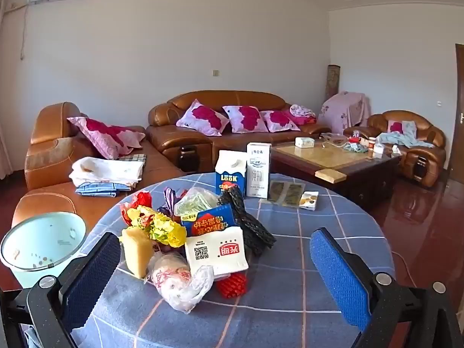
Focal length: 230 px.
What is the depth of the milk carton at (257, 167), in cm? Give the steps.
Real span ≈ 13.5 cm
Edge pixels: (256, 197), (258, 142)
Span in pixels = √((258 - 256)² + (197 - 142)²) = 55 px
Depth = focal length × real span / span in pixels = 230 × 13.5 / 55 = 56.5 cm
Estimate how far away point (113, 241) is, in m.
0.098
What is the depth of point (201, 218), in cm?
31.1
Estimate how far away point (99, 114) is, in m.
2.516
